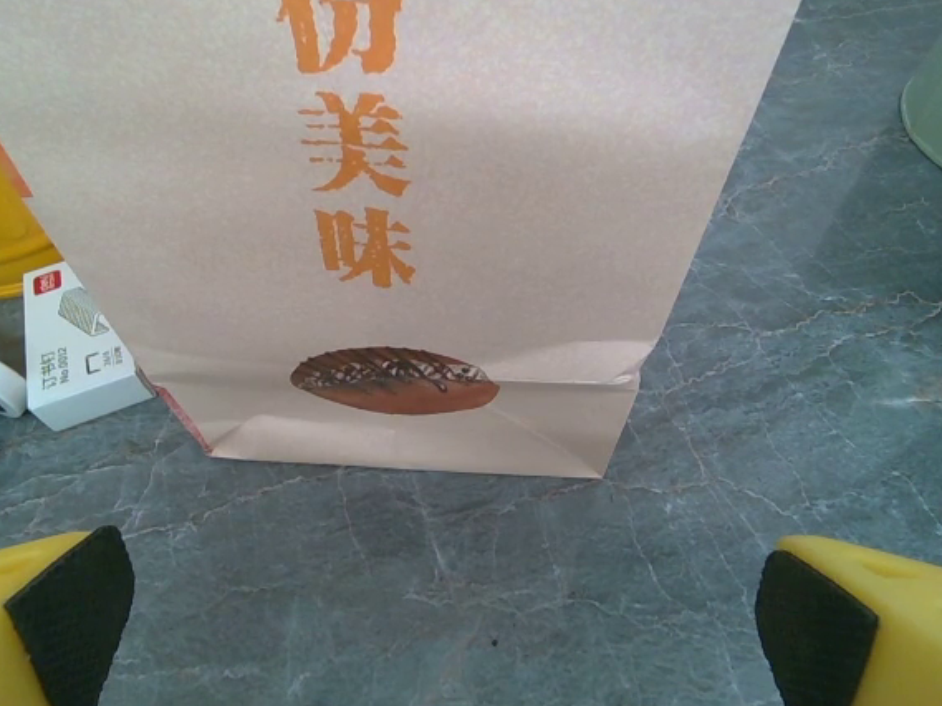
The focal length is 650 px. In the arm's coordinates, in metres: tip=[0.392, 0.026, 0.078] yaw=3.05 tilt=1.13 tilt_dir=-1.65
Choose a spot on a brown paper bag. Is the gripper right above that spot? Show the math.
Brown paper bag: at (411, 174)
Going straight down, the gripper lands at: (451, 668)
Error right in the image ≈ -0.003 m
Error up in the image ≈ 0.042 m
Image right, in the arm's axes = (cos(yaw), sin(yaw)) = (cos(3.05), sin(3.05)) = (-0.996, 0.091)
Image up, in the arm's axes = (-sin(yaw), cos(yaw)) = (-0.091, -0.996)
Move = error right × image right + error up × image up = -0.003 × (-0.996, 0.091) + 0.042 × (-0.091, -0.996) = (-0.001, -0.042) m
Target = tip + move = (0.392, 0.026) + (-0.001, -0.042) = (0.391, -0.016) m
Length of the move = √((-0.001)² + (-0.042)²) = 0.042 m
Lined up (within 0.02 m)? 0.042 ≥ 0.02, so no
